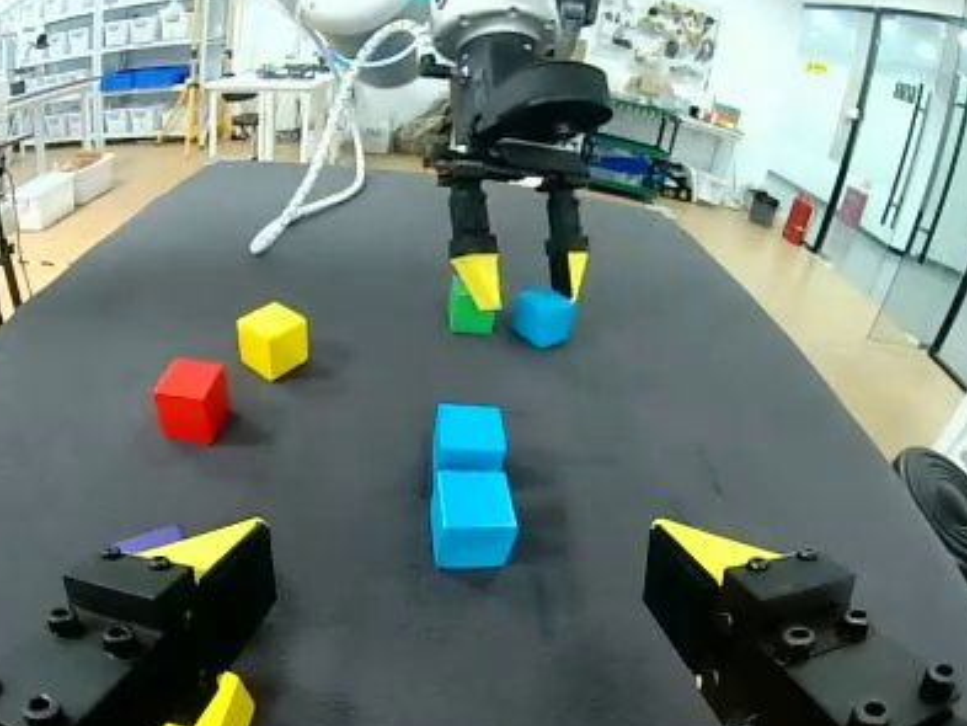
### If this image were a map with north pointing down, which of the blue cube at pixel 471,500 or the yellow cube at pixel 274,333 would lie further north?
The blue cube.

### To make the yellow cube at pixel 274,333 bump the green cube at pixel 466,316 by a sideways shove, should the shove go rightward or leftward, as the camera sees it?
Rightward.

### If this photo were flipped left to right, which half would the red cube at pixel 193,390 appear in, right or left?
Right.

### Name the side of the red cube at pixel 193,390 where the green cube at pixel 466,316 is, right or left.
Right.

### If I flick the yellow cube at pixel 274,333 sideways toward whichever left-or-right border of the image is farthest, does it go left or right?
Right.

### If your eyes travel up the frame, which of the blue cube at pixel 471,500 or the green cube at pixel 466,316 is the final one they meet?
The green cube.

